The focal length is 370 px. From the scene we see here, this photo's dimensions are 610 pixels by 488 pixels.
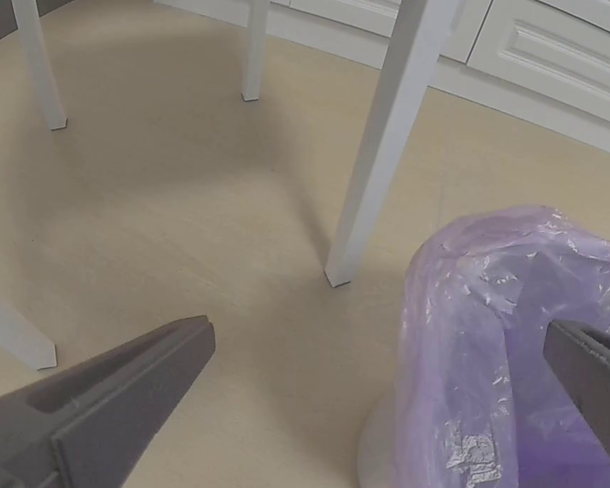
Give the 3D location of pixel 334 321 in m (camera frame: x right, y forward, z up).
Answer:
(0.031, 0.418, -0.087)

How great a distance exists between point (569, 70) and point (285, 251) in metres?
0.654

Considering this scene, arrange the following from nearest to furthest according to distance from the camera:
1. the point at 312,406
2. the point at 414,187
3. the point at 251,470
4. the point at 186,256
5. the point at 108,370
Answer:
the point at 108,370 < the point at 251,470 < the point at 312,406 < the point at 186,256 < the point at 414,187

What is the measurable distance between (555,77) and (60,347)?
2.969 feet

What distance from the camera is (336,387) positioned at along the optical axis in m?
0.379

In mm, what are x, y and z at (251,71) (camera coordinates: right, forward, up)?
(-97, 571, 281)

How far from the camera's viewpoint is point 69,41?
66.1 centimetres

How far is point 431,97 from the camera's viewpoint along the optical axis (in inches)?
27.63

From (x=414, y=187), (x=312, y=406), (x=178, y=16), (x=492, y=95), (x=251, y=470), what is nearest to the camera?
(x=251, y=470)

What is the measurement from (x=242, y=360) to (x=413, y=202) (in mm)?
319

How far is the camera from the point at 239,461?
33.3 cm

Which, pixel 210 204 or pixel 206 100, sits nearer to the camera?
pixel 210 204

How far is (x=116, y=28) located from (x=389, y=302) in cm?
80.5

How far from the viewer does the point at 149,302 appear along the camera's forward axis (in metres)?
0.407

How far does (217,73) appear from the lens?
2.141ft

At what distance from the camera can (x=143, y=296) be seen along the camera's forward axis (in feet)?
1.344

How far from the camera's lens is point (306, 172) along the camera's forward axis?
1.767ft

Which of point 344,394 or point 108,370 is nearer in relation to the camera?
point 108,370

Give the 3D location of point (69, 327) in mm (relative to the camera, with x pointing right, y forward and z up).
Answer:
(-252, 378, -99)

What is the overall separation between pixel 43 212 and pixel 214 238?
235 millimetres

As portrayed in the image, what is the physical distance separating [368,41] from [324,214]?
44.2 cm

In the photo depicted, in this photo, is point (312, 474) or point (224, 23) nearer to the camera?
point (312, 474)

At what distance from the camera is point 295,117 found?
1.986 ft
